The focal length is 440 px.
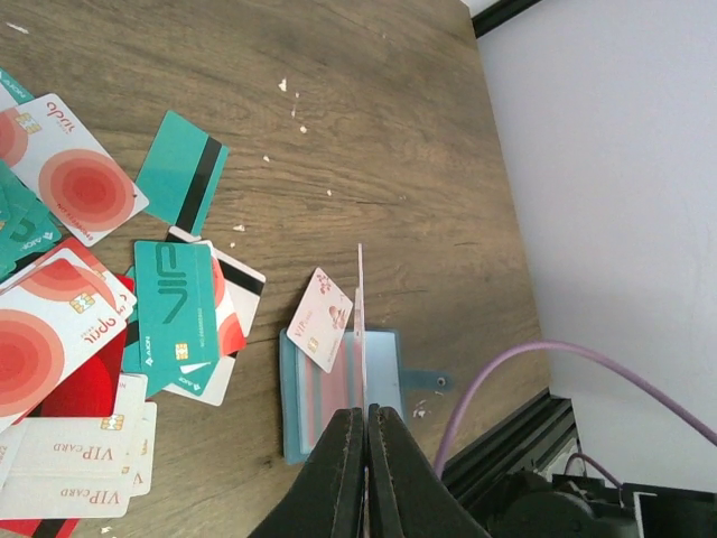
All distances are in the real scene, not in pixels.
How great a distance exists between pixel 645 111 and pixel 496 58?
0.29 meters

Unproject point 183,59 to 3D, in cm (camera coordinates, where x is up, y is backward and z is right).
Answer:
(17.0, -34.7, -14.4)

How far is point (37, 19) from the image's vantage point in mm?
276

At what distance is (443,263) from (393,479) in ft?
1.70

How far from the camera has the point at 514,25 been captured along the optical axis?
2.715 feet

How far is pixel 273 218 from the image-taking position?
0.38 m

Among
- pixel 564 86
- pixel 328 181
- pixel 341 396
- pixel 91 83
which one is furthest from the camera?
pixel 564 86

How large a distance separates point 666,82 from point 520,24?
284 mm

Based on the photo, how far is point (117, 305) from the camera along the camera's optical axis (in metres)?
0.27

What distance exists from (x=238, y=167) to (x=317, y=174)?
91 millimetres

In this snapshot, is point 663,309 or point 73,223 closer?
point 73,223

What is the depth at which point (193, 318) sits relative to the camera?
12.16 inches

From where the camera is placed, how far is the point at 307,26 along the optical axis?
46.8 centimetres

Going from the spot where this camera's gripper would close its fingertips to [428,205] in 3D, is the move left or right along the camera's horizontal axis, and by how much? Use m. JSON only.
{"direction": "right", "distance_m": 0.085}

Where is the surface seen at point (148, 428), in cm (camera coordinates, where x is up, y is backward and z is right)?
(-9.8, -27.3, -13.5)

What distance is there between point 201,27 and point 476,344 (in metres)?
0.48

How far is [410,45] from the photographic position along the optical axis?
0.62 m

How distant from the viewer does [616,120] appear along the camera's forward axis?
72.3 centimetres

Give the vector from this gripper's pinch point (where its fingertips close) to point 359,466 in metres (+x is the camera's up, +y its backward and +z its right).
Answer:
(0.004, 0.025, -0.001)

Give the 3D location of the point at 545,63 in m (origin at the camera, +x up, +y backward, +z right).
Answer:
(0.382, -0.793, 0.332)

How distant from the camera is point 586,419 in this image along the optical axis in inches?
30.74

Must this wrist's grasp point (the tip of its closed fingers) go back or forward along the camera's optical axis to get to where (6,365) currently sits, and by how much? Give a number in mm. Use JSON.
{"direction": "forward", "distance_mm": 129}

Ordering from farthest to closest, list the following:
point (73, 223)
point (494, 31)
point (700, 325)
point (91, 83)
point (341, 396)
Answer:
point (494, 31), point (700, 325), point (341, 396), point (91, 83), point (73, 223)

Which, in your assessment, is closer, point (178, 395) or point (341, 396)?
point (178, 395)

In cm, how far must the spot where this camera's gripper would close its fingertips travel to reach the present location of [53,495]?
23.1

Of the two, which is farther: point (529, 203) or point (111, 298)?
point (529, 203)

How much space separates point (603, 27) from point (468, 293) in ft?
1.72
